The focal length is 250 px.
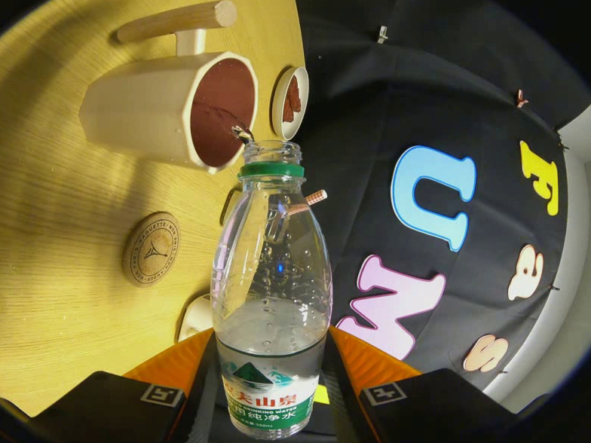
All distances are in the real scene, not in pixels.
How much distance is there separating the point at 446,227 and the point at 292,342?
72.6 centimetres

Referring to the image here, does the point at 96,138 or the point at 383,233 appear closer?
the point at 96,138

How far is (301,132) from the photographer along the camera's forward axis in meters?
0.730

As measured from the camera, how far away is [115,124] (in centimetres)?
9.1

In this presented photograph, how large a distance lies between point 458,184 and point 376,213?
31.6 cm

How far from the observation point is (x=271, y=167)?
0.102 m

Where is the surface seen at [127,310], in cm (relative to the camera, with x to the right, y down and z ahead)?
(-18.2, 11.2, 20.9)

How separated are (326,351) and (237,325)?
5.0 centimetres

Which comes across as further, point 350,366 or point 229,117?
point 229,117

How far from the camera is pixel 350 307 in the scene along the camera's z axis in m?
0.657

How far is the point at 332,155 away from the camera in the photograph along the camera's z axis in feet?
2.325

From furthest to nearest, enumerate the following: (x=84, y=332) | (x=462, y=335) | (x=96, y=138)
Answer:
1. (x=462, y=335)
2. (x=84, y=332)
3. (x=96, y=138)

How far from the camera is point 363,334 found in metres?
0.646

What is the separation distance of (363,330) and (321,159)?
23.42 inches

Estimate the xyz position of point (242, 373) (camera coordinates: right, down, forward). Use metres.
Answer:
(-0.023, 0.083, 0.094)

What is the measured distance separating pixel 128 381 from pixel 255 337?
5.9 centimetres

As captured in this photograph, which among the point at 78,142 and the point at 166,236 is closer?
the point at 78,142

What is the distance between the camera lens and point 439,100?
69.1 cm

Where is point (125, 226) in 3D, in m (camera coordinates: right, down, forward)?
(-0.155, 0.004, 0.188)

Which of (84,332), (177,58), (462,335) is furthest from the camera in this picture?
(462,335)

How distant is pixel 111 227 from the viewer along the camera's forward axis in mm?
170

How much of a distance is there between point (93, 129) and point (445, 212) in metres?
0.805

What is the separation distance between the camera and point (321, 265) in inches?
4.16
